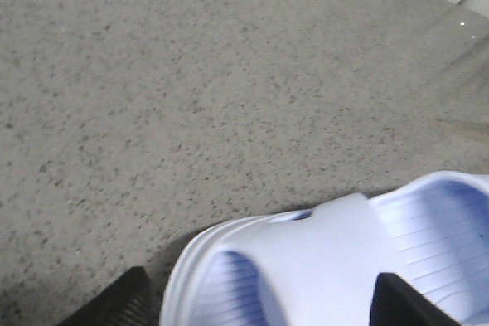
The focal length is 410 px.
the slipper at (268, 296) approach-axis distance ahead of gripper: 57 mm
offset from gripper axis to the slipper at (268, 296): right: 2 mm, down: 41 mm
